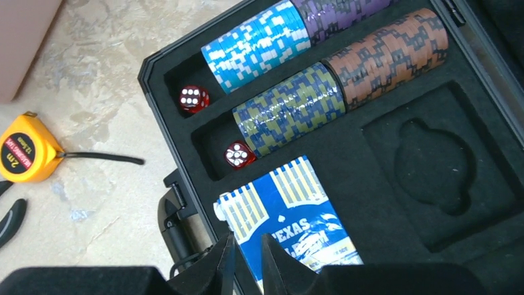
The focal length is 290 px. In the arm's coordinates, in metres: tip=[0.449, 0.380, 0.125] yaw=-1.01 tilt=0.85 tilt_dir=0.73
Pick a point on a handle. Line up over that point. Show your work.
Handle: pixel (3, 232)
Spot straight below the gripper: (260, 226)
Error right in the picture ~ -0.269 m
Error up in the picture ~ -0.018 m
Picture right, in the arm's axes = (cos(yaw), sin(yaw)) = (cos(-1.01), sin(-1.01)) = (0.532, -0.847)
Picture up, in the arm's axes = (-sin(yaw), cos(yaw)) = (0.847, 0.532)
Move = error right * picture right + error up * picture up = -0.269 * (0.532, -0.847) + (-0.018) * (0.847, 0.532) = (-0.158, 0.218) m
New position = tip + move = (0.449, 0.380) + (-0.158, 0.218) = (0.291, 0.598) m
Distance to move = sqrt((-0.158)**2 + 0.218**2) = 0.269 m
Lined up before moving (within 0.02 m)? 0.269 >= 0.02, so no
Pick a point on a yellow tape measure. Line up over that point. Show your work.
Yellow tape measure: pixel (29, 152)
Spot straight below the gripper: (260, 226)
Error right in the picture ~ -0.229 m
Error up in the picture ~ 0.060 m
Picture right, in the arm's axes = (cos(yaw), sin(yaw)) = (cos(-1.01), sin(-1.01)) = (0.532, -0.847)
Picture up, in the arm's axes = (-sin(yaw), cos(yaw)) = (0.847, 0.532)
Move = error right * picture right + error up * picture up = -0.229 * (0.532, -0.847) + 0.060 * (0.847, 0.532) = (-0.071, 0.226) m
New position = tip + move = (0.449, 0.380) + (-0.071, 0.226) = (0.378, 0.606) m
Distance to move = sqrt((-0.071)**2 + 0.226**2) = 0.237 m
Lined up before moving (within 0.02 m)? 0.237 >= 0.02, so no
